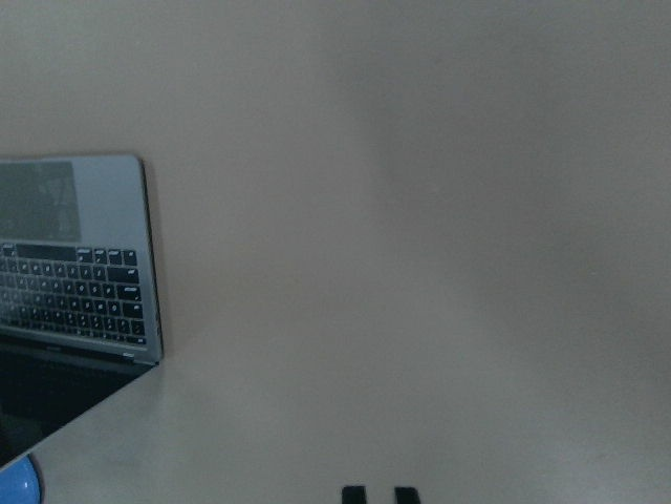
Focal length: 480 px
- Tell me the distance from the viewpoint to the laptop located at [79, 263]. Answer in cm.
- 50.9 cm.
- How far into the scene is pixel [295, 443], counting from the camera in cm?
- 45.9 cm.
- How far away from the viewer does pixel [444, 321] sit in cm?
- 38.4 cm.
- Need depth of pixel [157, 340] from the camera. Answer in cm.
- 49.0 cm.
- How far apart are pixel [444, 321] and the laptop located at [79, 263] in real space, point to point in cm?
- 38.0 cm.
